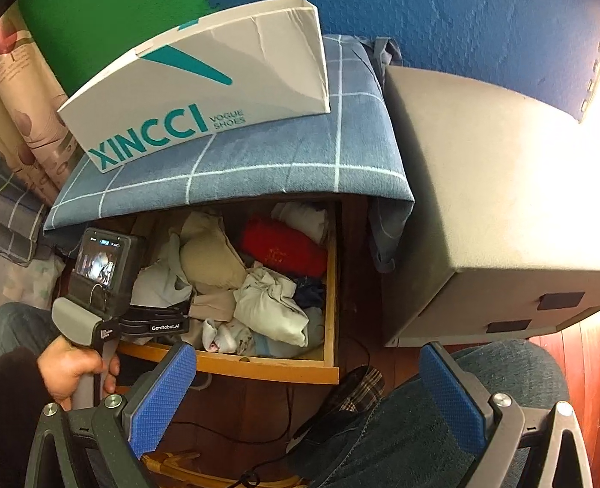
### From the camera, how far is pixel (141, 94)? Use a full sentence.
Measured from the camera, pixel (141, 94) is 19.2 centimetres away.

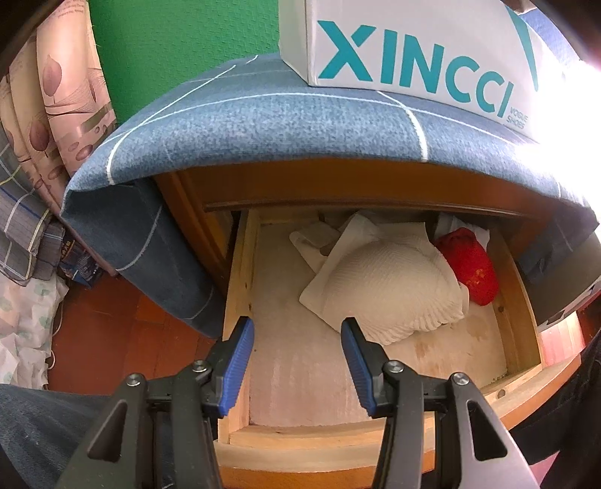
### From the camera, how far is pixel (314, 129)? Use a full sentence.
Measured from the camera, pixel (314, 129) is 7.1 centimetres away.

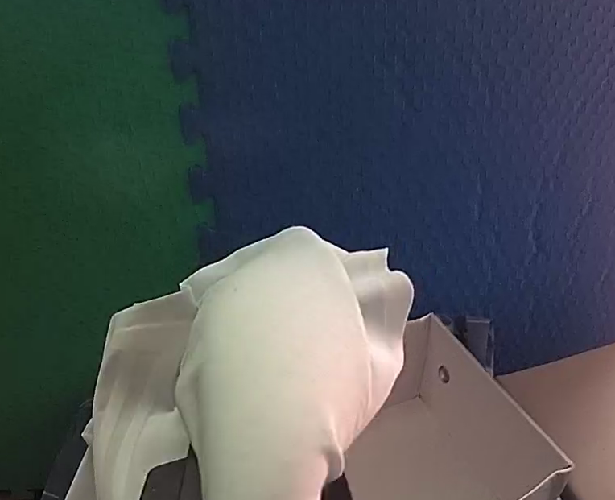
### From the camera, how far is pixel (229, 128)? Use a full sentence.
Measured from the camera, pixel (229, 128) is 55.7 centimetres away.

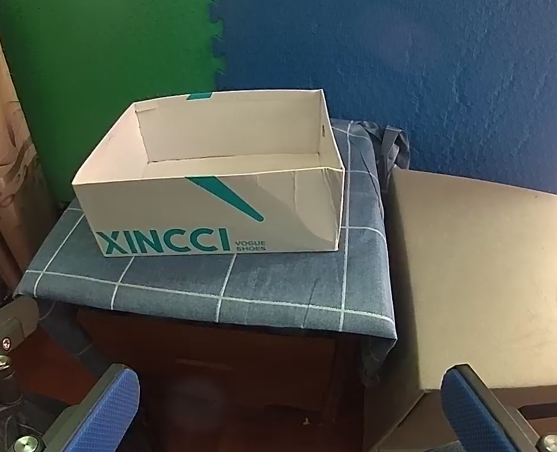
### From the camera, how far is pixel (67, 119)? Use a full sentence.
Measured from the camera, pixel (67, 119) is 76.7 centimetres away.

